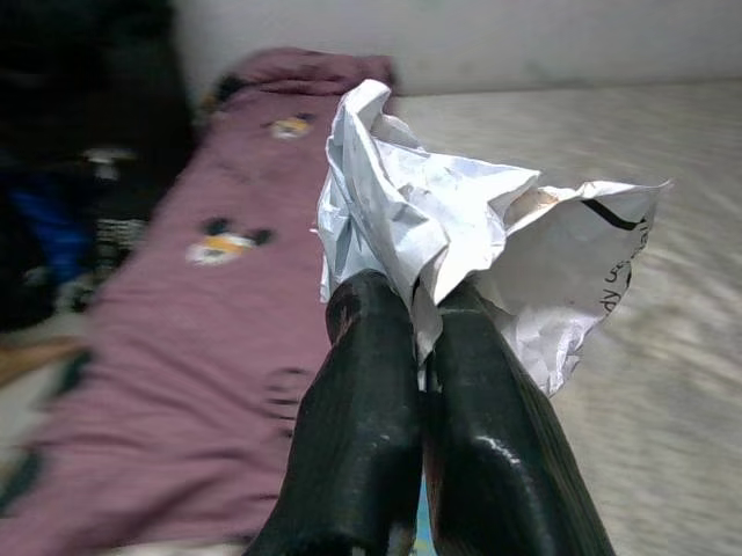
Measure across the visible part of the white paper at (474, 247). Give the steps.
Real span ≈ 7.7 cm
Opposite edges: (321, 193), (619, 299)
Apparent span = sqrt((619 - 321)^2 + (299 - 193)^2) = 316 px
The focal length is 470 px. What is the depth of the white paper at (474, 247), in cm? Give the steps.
Distance = focal length * real span / apparent span = 470 * 7.7 / 316 = 11.5 cm
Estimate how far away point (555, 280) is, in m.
0.106
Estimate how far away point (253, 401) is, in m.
0.499
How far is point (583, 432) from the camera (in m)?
0.471
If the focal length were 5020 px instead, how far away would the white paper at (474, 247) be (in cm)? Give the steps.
Distance = focal length * real span / apparent span = 5020 * 7.7 / 316 = 122.3 cm
